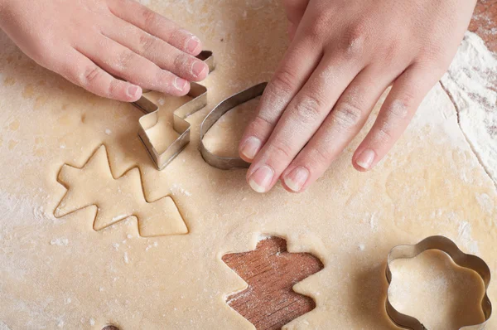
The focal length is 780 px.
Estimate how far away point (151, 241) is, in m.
0.427
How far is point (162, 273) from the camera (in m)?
0.417
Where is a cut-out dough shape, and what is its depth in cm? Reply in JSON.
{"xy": [120, 191], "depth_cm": 44.2}
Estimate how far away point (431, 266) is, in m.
0.423
